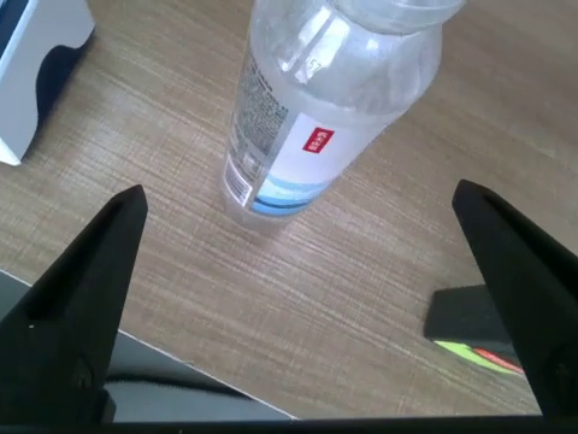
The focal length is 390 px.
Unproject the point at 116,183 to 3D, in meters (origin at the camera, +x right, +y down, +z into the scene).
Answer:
(-0.108, -0.021, 0.239)

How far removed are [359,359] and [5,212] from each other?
233 mm

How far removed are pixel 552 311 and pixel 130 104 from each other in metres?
0.251

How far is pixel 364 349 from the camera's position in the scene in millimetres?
255

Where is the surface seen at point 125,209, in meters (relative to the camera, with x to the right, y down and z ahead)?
(-0.045, -0.002, 0.105)

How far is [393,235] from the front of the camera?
10.95 inches

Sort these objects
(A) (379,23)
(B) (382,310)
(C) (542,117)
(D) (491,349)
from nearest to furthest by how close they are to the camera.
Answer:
1. (A) (379,23)
2. (D) (491,349)
3. (B) (382,310)
4. (C) (542,117)

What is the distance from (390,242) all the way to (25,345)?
9.46 inches

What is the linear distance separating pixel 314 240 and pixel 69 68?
191mm

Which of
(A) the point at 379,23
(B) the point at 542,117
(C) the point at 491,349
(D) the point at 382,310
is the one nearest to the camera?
(A) the point at 379,23

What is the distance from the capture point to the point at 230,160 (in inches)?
7.22

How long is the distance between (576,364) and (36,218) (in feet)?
0.825

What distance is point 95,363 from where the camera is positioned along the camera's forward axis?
80mm

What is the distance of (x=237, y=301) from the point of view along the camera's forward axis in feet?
0.793

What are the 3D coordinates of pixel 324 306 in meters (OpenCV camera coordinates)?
(0.023, 0.058, 0.255)

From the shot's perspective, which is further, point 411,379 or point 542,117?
point 542,117

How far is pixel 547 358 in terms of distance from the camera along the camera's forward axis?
82mm

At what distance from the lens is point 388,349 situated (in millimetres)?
259

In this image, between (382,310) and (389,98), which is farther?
(382,310)

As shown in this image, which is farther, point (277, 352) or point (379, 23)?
point (277, 352)

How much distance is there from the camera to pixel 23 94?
0.659 feet

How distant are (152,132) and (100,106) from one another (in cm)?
3.7

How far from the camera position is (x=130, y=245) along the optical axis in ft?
0.352
